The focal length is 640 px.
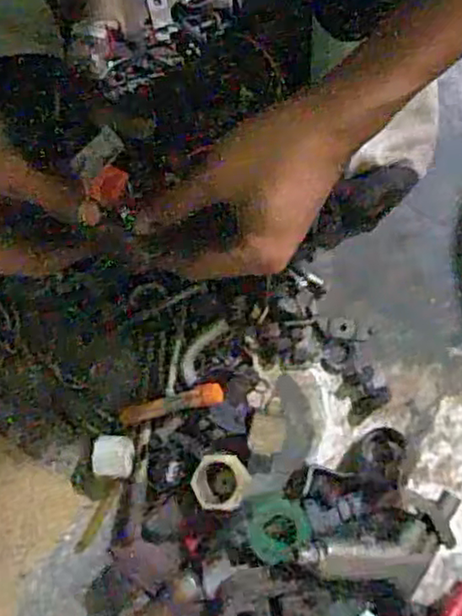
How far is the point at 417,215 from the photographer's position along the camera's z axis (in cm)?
50.9

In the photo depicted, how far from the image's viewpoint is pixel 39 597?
47.5cm

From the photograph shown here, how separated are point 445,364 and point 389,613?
17.7cm

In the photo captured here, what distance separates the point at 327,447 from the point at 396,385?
70mm

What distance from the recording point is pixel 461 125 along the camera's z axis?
0.512 metres

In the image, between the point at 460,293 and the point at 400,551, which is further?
the point at 460,293

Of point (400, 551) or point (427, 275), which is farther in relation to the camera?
point (427, 275)

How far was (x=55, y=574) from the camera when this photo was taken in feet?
1.561

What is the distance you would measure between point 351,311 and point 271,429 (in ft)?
0.347

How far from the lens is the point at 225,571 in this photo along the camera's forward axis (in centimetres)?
46.1

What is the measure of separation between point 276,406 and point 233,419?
3.3 cm

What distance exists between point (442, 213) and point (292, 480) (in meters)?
0.236

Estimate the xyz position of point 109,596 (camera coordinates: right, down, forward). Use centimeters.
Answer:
(-8.5, 19.7, 47.4)

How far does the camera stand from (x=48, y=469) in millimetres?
477

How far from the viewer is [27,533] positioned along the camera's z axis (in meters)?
0.475

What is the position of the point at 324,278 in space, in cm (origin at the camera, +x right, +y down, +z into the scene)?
(7.0, -2.4, 48.8)

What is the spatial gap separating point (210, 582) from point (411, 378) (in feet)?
0.667

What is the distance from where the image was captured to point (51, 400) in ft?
1.570

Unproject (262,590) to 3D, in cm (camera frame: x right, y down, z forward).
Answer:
(2.0, 18.5, 45.7)

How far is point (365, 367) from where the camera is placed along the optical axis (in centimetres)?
49.1
